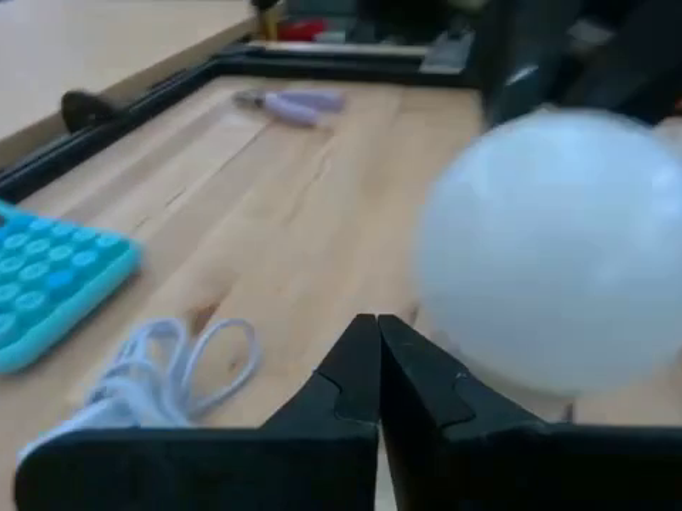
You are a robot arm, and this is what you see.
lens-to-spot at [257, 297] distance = 282 mm
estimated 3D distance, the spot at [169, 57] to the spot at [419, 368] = 737 mm
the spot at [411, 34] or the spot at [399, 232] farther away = the spot at [399, 232]
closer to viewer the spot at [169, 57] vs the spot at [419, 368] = the spot at [419, 368]
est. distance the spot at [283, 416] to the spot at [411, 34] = 190 mm
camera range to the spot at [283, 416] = 61 mm
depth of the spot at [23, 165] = 399 mm
